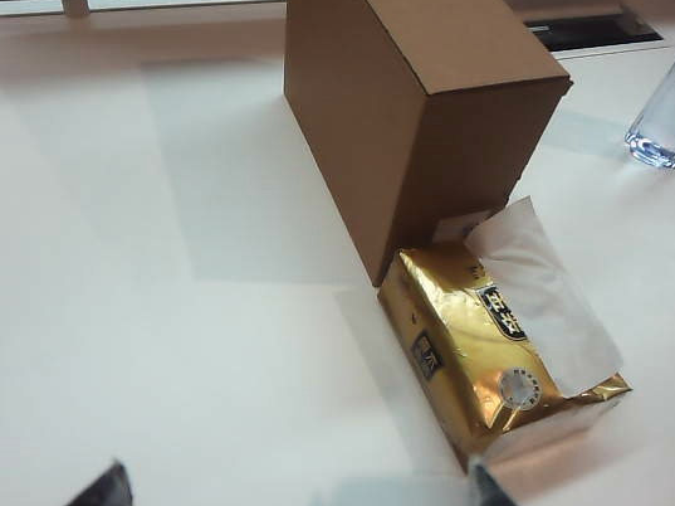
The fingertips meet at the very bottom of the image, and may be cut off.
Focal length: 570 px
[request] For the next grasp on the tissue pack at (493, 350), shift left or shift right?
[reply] Right
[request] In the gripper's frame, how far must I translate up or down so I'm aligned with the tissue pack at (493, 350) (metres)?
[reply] Down by 0.129 metres
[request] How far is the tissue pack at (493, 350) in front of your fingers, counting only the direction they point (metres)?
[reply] 0.201 metres
